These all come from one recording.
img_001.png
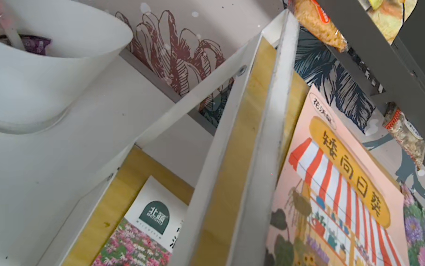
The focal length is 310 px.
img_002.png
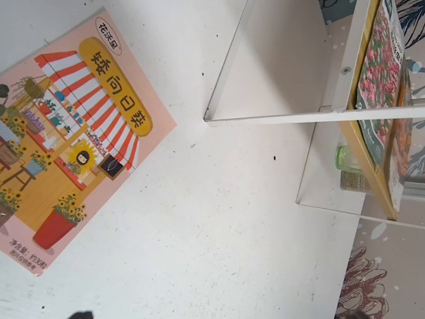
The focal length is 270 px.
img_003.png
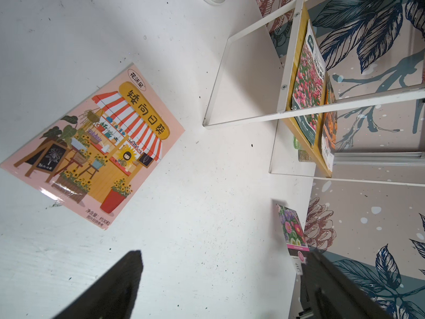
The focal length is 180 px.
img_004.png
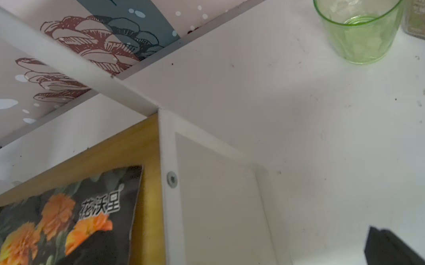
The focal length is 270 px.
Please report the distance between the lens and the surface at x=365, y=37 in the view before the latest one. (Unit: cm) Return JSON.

{"value_cm": 48.1}

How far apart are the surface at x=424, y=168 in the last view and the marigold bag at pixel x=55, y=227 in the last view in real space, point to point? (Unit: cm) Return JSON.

{"value_cm": 26.0}

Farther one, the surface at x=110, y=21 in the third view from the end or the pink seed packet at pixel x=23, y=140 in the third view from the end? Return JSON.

{"value": "surface at x=110, y=21 in the third view from the end"}

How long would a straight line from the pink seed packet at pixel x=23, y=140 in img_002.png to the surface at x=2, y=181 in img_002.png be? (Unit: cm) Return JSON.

{"value_cm": 3.0}

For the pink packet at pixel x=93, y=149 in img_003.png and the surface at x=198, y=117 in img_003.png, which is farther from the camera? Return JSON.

{"value": "surface at x=198, y=117 in img_003.png"}

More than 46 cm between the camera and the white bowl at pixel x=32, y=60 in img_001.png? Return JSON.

{"value": false}

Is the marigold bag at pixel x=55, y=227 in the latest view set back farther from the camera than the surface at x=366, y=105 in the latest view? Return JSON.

{"value": false}

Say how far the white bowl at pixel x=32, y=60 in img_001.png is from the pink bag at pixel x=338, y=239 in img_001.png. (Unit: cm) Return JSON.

{"value_cm": 27.8}

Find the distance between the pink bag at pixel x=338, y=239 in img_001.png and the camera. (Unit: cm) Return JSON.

{"value_cm": 16.5}

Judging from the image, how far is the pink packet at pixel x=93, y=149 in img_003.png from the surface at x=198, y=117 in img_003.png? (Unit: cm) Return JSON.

{"value_cm": 17.2}

